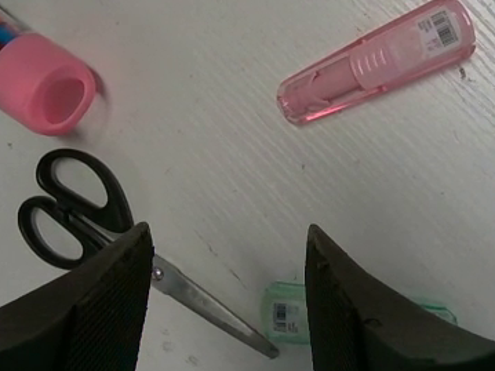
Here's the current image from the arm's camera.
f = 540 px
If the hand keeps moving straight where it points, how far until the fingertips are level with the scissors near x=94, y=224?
8.1 centimeters
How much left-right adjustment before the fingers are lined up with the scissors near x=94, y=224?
7.7 centimeters to the left
